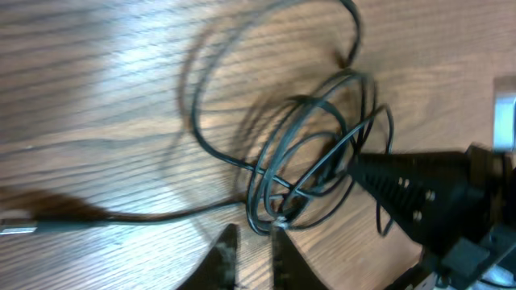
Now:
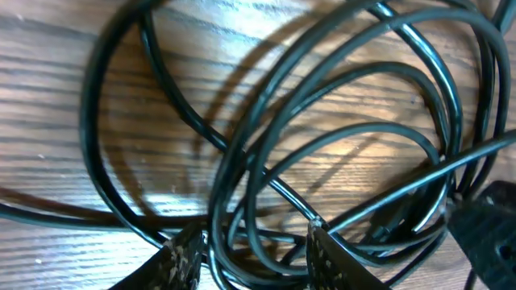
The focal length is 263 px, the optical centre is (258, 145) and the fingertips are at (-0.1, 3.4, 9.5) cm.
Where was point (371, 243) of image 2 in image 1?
[319, 187]
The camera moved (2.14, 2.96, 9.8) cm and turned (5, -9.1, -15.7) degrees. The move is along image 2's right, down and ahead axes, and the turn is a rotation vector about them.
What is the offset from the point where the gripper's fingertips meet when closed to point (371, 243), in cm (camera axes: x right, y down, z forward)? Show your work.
Same point in image 1: (319, 187)
Lens distortion: small, but there's too little parallax to triangulate reliably
Estimated depth ~ 13.9 cm
Right of the camera = (x - centre x) * depth / focal length = (371 - 258) * 13.9 / 263 = 6.0 cm
Down from the camera = (y - centre y) * depth / focal length = (243 - 145) * 13.9 / 263 = 5.2 cm
Offset = (right, down, depth) - fingertips = (6.0, 5.2, 13.9) - (-0.1, 3.4, 9.5) = (6.1, 1.8, 4.4) cm
Between the fingers? no
